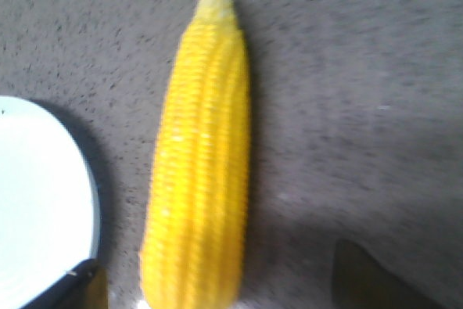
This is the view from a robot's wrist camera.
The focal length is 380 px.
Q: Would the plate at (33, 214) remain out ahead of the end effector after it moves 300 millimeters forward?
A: No
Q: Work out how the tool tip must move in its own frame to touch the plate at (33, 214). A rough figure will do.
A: Left: 13 centimeters / down: 4 centimeters / forward: 14 centimeters
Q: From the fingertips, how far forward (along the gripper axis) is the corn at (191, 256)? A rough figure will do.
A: 6 centimeters
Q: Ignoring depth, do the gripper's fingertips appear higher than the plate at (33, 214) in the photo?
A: No
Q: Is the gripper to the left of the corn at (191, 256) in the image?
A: No
